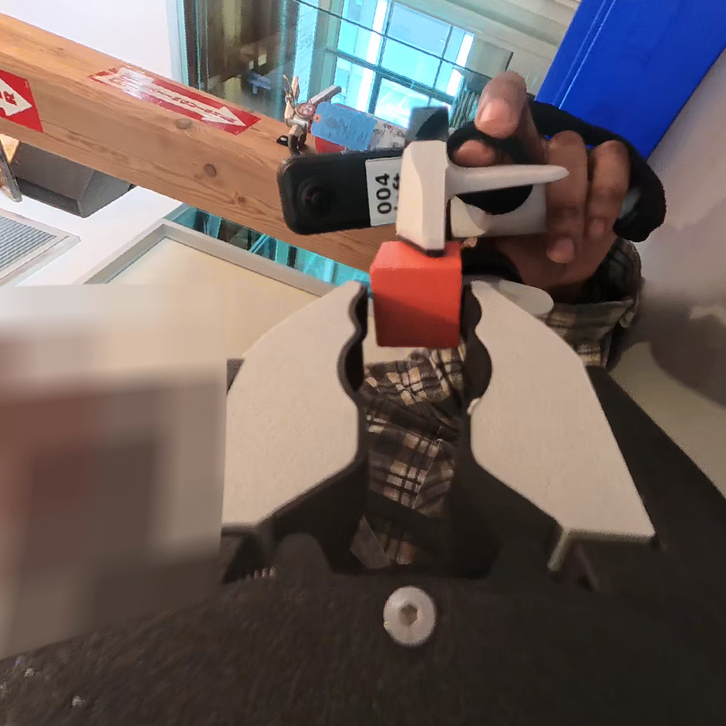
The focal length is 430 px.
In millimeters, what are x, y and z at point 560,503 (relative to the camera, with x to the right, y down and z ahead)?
(31, 21, 65)

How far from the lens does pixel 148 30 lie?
2.00 meters

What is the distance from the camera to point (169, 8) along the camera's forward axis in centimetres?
192.9

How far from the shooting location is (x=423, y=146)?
14.3 cm

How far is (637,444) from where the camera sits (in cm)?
7.2

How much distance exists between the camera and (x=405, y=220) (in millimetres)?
132

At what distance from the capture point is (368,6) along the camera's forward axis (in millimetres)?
3933

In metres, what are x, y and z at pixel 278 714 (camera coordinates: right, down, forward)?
(-0.007, 0.034, 0.047)

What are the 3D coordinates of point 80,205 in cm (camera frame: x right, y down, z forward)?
(-143.1, -84.1, 237.0)

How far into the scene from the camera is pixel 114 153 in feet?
2.96

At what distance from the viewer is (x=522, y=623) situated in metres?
0.05

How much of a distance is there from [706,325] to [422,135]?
0.21m

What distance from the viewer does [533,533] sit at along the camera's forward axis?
0.07m
